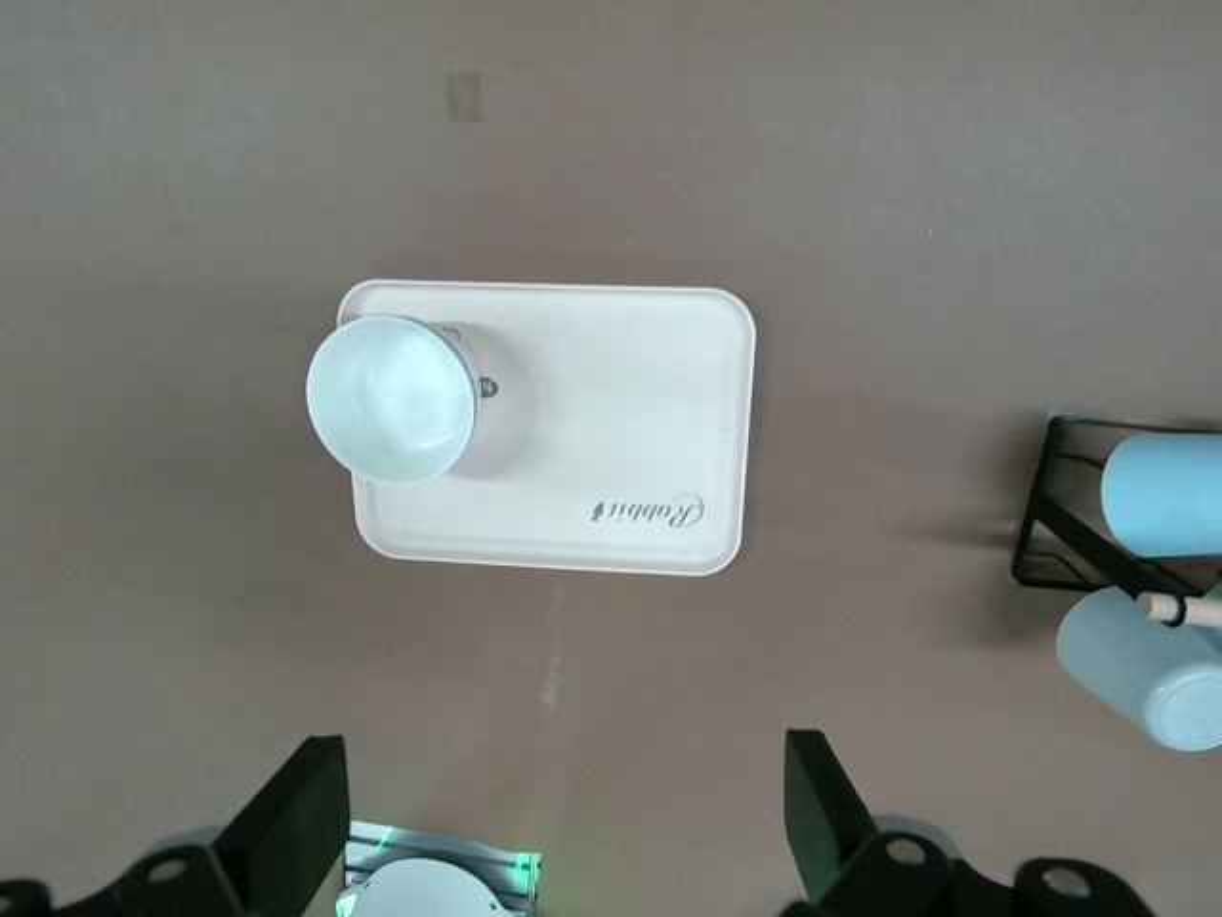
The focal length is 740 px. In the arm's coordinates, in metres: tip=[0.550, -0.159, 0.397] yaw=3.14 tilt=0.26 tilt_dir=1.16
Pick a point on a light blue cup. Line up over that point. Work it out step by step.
Light blue cup: pixel (1159, 495)
Where the gripper would land: (659, 374)
Gap right in the picture: about 0.289 m
Gap up in the picture: about -0.045 m
Picture right, in the arm's axes = (cos(yaw), sin(yaw)) = (cos(3.14), sin(3.14)) = (-1.000, 0.002)
Picture up, in the arm's axes = (-sin(yaw), cos(yaw)) = (-0.002, -1.000)
Move = gap right * picture right + gap up * picture up = 0.289 * (-1.000, 0.002) + (-0.045) * (-0.002, -1.000) = (-0.289, 0.046) m
Target = tip + move = (0.550, -0.159) + (-0.289, 0.046) = (0.261, -0.113) m
Distance to move = sqrt((-0.289)^2 + 0.046^2) = 0.293 m
Lined up before the move (within 0.02 m)? 0.293 >= 0.02, so no
